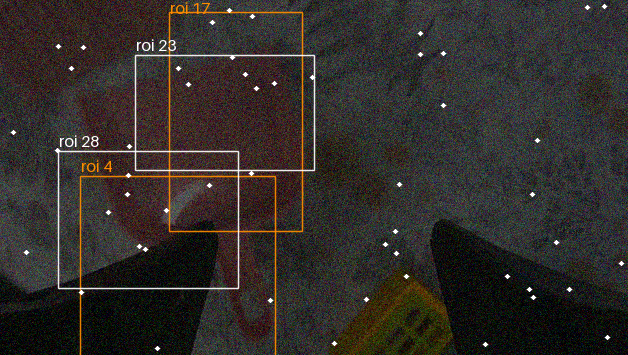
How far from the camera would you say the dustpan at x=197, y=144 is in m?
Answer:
approx. 0.292 m
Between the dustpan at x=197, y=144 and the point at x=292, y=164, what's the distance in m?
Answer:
approx. 0.075 m
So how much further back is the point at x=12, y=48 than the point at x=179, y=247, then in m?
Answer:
approx. 0.149 m
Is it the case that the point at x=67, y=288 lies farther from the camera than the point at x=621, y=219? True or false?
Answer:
false
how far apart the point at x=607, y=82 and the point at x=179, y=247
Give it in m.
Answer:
approx. 0.419 m
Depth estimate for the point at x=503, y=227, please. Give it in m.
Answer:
approx. 0.347 m
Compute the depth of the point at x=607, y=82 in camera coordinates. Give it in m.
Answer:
approx. 0.353 m
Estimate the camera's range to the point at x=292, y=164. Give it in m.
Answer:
approx. 0.305 m
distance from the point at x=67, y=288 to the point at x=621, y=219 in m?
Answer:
approx. 0.468 m
